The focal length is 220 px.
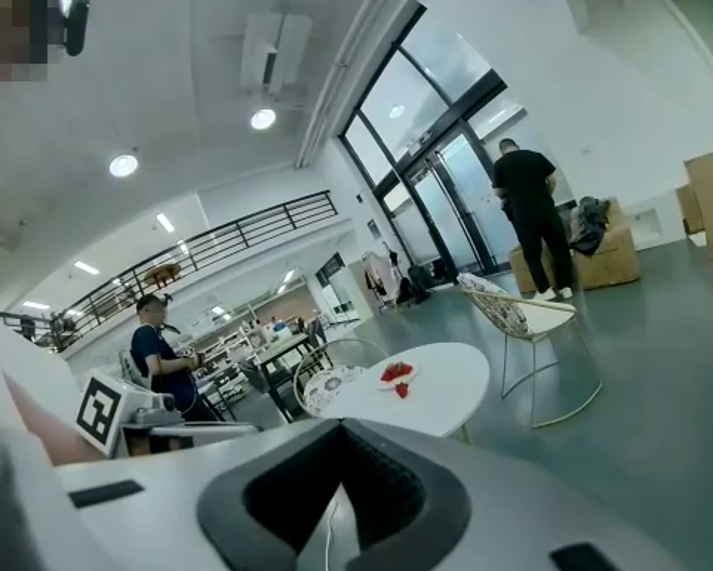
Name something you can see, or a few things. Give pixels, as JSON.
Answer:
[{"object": "glass doors", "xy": [467, 197]}]

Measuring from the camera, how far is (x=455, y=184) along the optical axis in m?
3.701

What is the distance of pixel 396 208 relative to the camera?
16.314 feet

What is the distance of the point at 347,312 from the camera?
6.331 m

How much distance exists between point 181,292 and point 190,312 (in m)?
0.497

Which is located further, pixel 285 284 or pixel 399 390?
pixel 285 284

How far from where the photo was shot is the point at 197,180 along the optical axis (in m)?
4.430

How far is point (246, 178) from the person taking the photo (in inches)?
204.59

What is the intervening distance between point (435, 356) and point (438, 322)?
102.99 inches

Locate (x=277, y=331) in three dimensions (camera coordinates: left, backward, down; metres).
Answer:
(1.745, -4.718, 1.000)

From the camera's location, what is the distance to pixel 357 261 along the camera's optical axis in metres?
5.784

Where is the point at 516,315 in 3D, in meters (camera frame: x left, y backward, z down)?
(-0.622, -0.768, 0.100)

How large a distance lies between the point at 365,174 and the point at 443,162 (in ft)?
6.757

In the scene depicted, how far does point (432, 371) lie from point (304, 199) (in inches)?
231.95

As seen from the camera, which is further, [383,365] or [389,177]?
[389,177]

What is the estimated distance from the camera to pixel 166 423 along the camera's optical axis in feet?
0.527

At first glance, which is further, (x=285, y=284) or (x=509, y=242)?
(x=285, y=284)

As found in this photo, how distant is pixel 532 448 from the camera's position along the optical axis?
2.306 feet
